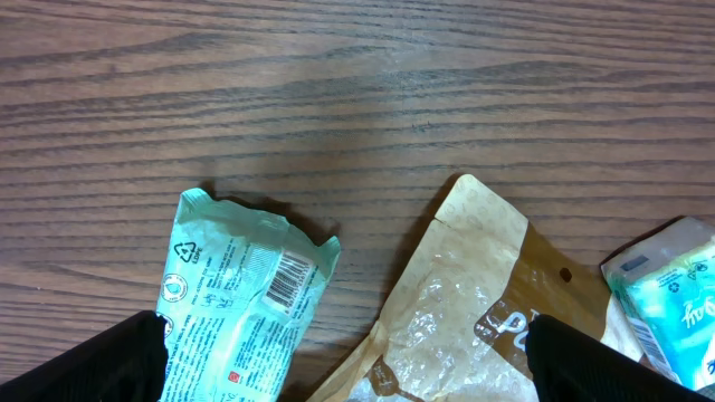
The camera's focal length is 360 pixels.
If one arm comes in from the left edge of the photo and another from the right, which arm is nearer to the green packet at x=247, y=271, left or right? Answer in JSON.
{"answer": "left"}

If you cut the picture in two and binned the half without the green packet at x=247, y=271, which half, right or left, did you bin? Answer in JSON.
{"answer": "right"}

